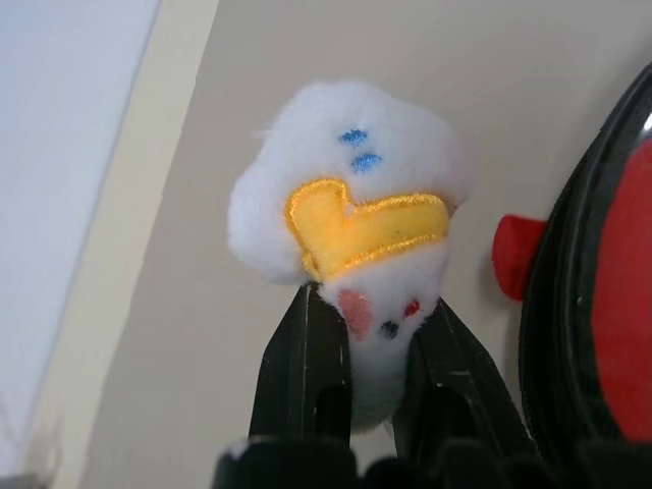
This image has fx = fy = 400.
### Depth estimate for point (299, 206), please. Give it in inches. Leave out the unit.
3.0

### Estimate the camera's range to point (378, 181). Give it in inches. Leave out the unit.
2.9

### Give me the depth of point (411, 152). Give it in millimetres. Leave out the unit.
76

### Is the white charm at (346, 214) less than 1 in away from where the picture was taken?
nope

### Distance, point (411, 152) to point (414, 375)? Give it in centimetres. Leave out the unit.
4.1

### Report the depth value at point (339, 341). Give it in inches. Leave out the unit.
2.7

